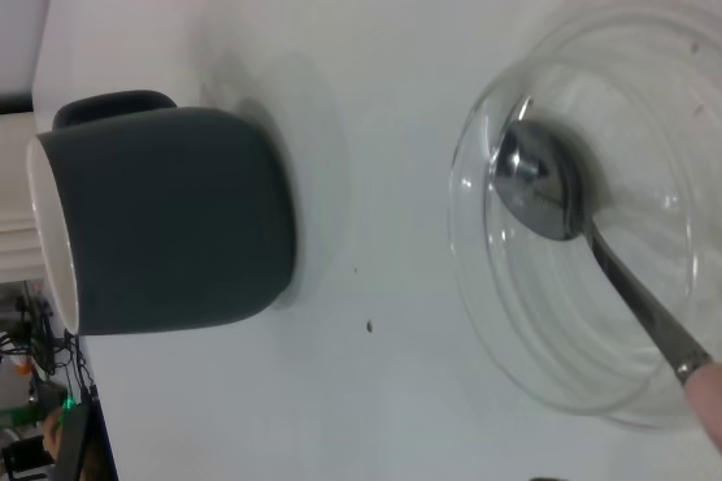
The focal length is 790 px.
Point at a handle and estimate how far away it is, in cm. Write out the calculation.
Position in the image: (125, 103)
Edge pixels: (56, 116), (165, 96)
Size in the image = √((165 - 56)² + (116 - 96)²) = 111 px
Real size ≈ 4.9 cm
Distance = focal length × real size / size in the image = 790 × 4.9 / 111 = 34.9 cm
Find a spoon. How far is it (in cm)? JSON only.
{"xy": [543, 182], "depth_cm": 19.2}
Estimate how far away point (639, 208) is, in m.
0.175
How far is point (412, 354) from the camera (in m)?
0.271
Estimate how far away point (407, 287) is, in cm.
26.5
